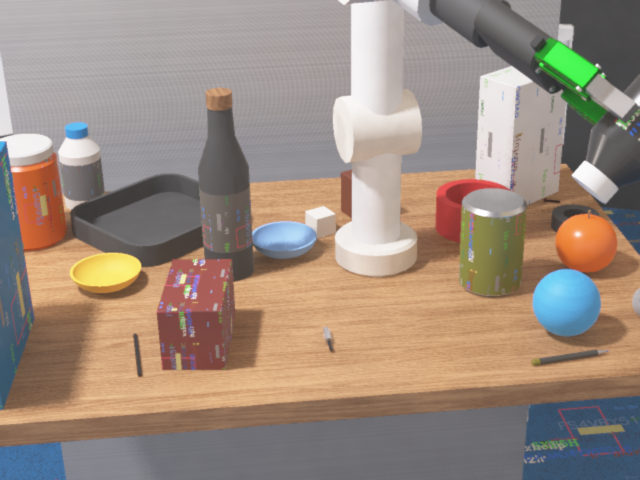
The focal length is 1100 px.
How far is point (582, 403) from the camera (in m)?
2.66
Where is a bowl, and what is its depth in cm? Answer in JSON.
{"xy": [284, 239], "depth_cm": 141.4}
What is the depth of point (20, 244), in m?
1.20
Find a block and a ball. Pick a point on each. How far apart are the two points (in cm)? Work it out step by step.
Block: pixel (321, 221), depth ≈ 141.7 cm
Ball: pixel (566, 302), depth ≈ 115.7 cm
Offset in the image plane ≈ 27.4 cm
Depth offset = 141.7 − 115.7 = 26.0 cm
Distance = √(offset in the image plane² + depth offset²) = √(27.4² + 26.0²) = 37.8 cm
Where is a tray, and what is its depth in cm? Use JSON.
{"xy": [144, 219], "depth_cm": 147.9}
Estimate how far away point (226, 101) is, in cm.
123.9
